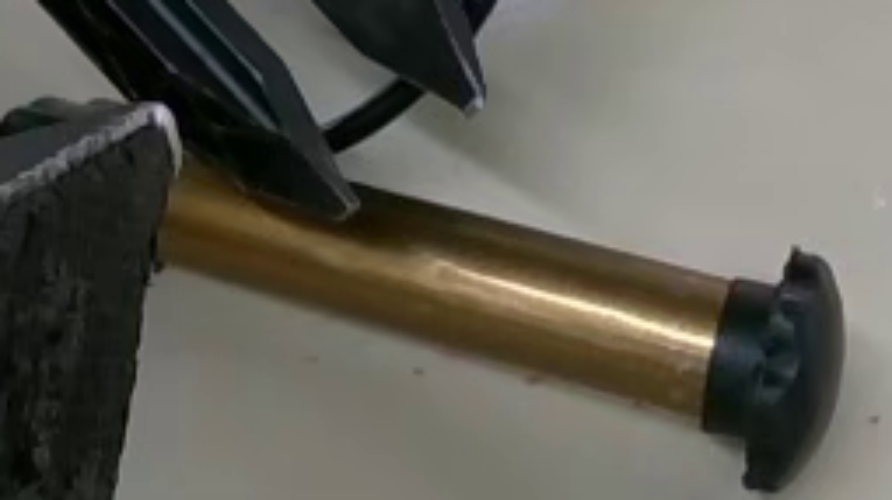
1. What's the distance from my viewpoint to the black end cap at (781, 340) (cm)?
26 cm.
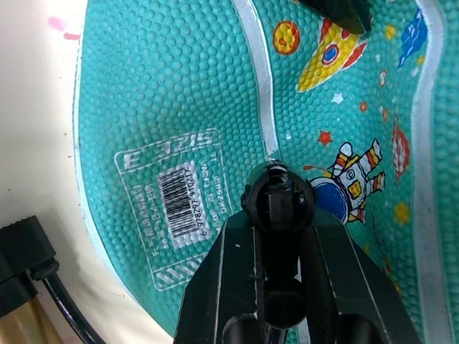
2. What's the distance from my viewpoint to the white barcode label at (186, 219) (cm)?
11 cm.
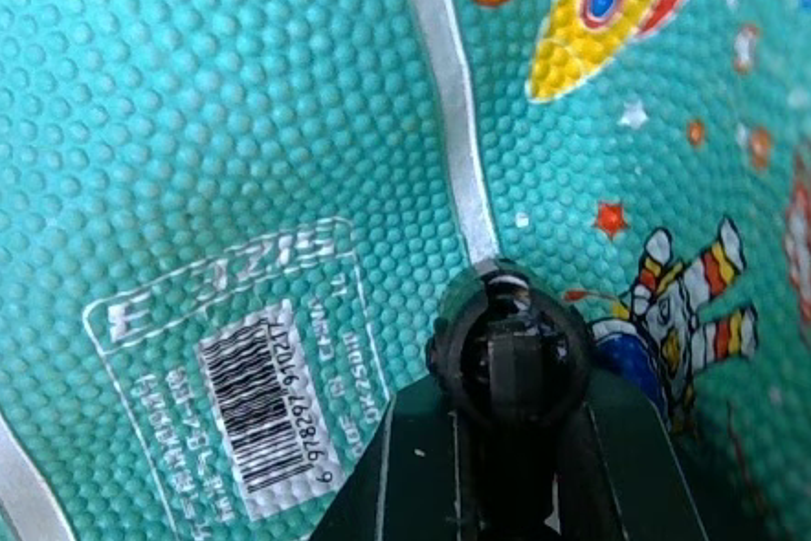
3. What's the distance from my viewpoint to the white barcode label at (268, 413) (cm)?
9 cm.
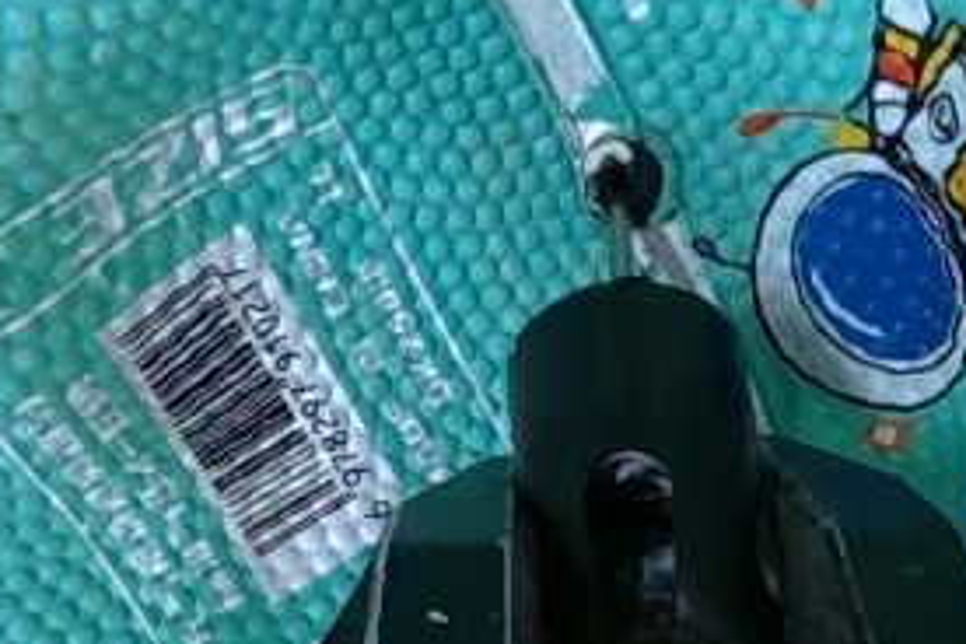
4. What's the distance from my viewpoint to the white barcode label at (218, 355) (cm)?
11 cm.
